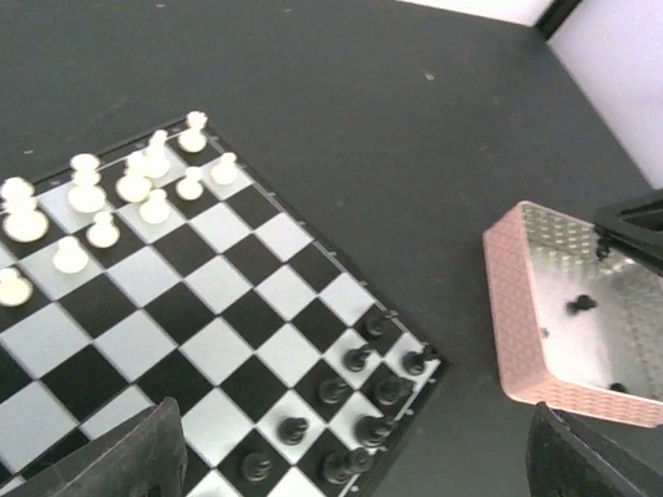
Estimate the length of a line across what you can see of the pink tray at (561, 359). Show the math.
Actual span ~ 18.2 cm
Edge pixels: (581, 221), (607, 418)
Span in pixels = sqrt((607 - 581)**2 + (418 - 221)**2) = 199 px
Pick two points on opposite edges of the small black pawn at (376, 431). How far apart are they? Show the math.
Actual span ~ 2.3 cm
Edge pixels: (354, 431), (391, 431)
Span in pixels = 391 - 354 = 37 px
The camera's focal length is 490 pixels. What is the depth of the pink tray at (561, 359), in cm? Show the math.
Distance = focal length * actual span / span in pixels = 490 * 18.2 / 199 = 44.8 cm
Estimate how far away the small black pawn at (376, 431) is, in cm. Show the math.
Distance = focal length * actual span / span in pixels = 490 * 2.3 / 37 = 30.5 cm
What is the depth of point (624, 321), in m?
0.49
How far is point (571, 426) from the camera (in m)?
0.08
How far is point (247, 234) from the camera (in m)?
0.34
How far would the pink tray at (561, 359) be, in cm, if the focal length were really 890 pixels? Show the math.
Distance = focal length * actual span / span in pixels = 890 * 18.2 / 199 = 81.4 cm
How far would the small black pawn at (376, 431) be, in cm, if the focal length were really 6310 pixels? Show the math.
Distance = focal length * actual span / span in pixels = 6310 * 2.3 / 37 = 392.2 cm
